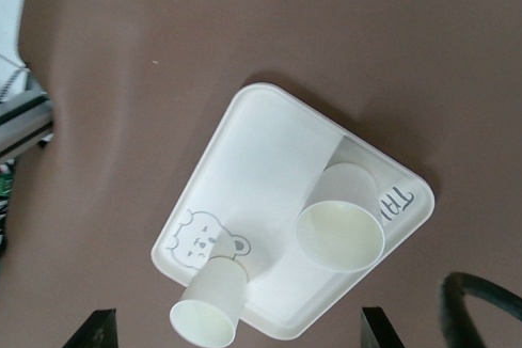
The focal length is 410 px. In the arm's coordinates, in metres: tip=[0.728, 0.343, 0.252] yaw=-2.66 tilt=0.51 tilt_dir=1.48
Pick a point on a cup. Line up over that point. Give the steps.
Cup: pixel (338, 228)
Going straight down, the gripper lands at: (331, 91)
Gap right in the picture ≈ 0.023 m
Gap up in the picture ≈ -0.105 m
Picture right, in the arm's axes = (cos(yaw), sin(yaw)) = (cos(-2.66), sin(-2.66)) = (-0.886, -0.463)
Picture up, in the arm's axes = (-sin(yaw), cos(yaw)) = (0.463, -0.886)
Move = gap right × picture right + gap up × picture up = 0.023 × (-0.886, -0.463) + (-0.105) × (0.463, -0.886) = (-0.069, 0.082) m
Goal = tip + move = (0.728, 0.343) + (-0.069, 0.082) = (0.659, 0.425) m
Length of the move = √((-0.069)² + 0.082²) = 0.107 m
Lined up before moving (within 0.02 m)? 0.107 ≥ 0.02, so no
